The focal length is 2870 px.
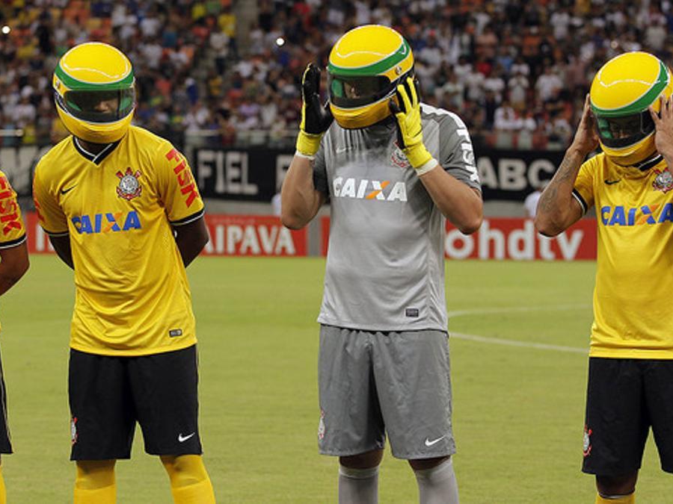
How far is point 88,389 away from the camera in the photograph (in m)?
11.7

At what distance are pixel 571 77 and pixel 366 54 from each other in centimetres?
4665

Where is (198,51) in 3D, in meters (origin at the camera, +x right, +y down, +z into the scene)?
(-3.11, -4.51, 64.53)

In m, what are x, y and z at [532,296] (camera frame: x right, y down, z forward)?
(2.52, 0.58, 36.79)

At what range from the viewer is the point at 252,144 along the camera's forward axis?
5252 cm

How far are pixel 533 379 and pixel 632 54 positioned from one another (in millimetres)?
12151

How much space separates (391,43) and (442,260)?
0.89 m

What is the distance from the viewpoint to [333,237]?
38.1ft

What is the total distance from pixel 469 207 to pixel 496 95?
153 ft

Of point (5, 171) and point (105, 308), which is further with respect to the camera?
point (5, 171)

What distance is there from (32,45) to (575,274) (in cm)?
2512

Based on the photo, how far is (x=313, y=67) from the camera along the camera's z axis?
11.2m

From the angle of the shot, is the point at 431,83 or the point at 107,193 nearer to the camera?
the point at 107,193

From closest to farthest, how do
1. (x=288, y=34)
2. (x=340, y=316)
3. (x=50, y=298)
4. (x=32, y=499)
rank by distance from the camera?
1. (x=340, y=316)
2. (x=32, y=499)
3. (x=50, y=298)
4. (x=288, y=34)

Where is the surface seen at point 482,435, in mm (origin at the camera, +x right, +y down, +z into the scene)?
(967, 1217, 18981)

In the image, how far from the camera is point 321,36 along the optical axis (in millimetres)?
63673

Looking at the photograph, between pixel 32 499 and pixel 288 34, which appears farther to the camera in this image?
pixel 288 34

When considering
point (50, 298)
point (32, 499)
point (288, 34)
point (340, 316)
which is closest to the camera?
point (340, 316)

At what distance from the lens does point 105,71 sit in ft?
38.9

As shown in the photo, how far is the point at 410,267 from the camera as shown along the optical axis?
11195 millimetres

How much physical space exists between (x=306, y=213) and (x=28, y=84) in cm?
5148

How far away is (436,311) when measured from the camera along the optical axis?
11.3 metres

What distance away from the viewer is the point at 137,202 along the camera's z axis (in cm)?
1171
